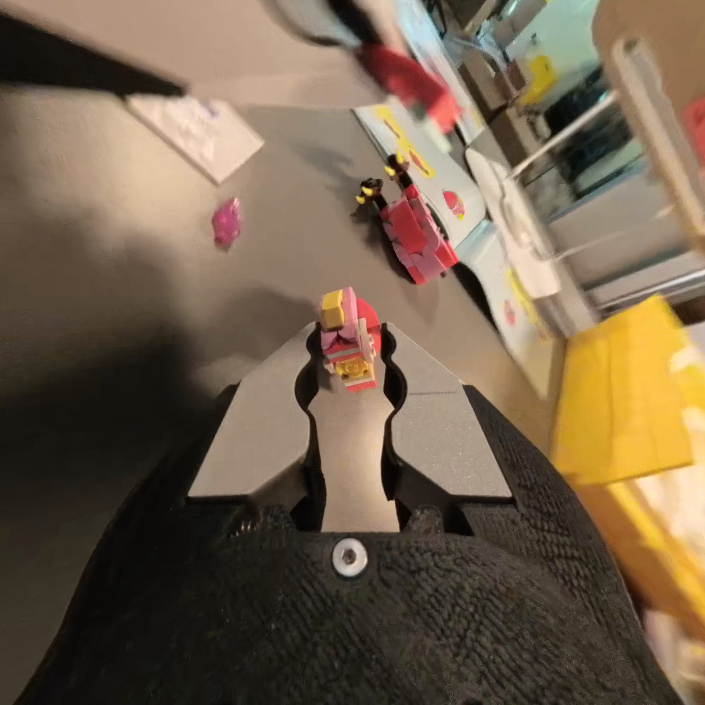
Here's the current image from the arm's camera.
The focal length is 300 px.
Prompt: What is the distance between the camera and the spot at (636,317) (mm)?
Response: It's roughly 363mm from the lens.

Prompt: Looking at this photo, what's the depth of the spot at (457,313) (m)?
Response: 0.266m, roughly.

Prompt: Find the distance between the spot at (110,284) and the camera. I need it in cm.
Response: Somewhere near 11.4cm.

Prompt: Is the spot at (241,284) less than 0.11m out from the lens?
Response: No.

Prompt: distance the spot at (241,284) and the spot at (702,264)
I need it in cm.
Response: The distance is about 453.3cm.

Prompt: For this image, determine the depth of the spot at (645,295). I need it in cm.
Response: Around 346.4cm.

